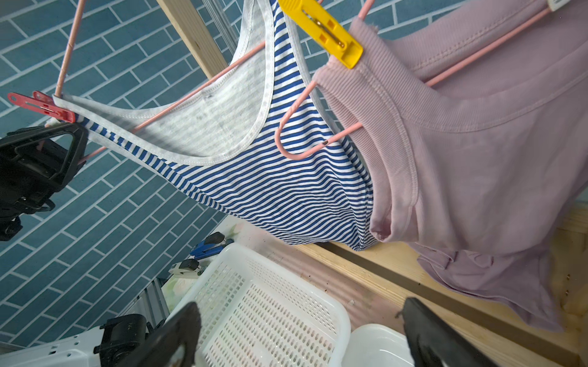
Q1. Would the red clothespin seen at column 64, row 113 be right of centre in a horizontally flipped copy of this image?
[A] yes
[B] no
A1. A

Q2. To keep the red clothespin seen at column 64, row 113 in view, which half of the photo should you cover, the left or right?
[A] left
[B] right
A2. B

